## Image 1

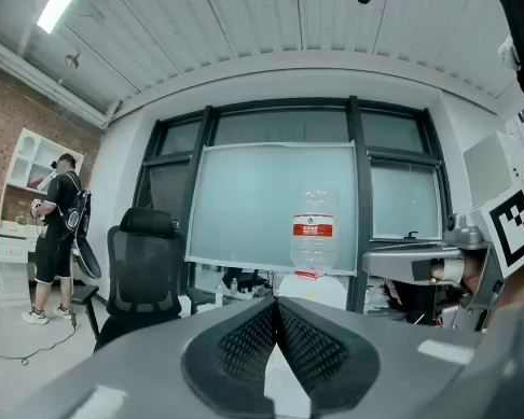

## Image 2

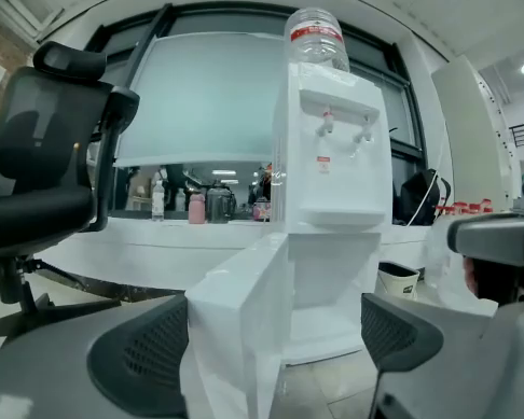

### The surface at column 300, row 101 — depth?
Approx. 0.35 metres.

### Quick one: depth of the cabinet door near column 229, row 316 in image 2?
Approx. 0.08 metres.

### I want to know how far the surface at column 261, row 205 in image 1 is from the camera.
Approx. 1.47 metres.

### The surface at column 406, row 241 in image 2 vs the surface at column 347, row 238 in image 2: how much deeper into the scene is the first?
Approx. 0.36 metres.

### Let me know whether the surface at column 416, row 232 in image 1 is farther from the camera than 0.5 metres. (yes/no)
Yes.

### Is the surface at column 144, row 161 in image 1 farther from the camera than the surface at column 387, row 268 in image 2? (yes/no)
Yes.

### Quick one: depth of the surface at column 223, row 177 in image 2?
Approx. 1.06 metres.

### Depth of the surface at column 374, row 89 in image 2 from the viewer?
Approx. 0.35 metres.

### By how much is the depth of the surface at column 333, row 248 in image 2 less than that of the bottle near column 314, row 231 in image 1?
0.31 metres.

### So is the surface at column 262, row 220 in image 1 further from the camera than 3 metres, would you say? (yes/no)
No.

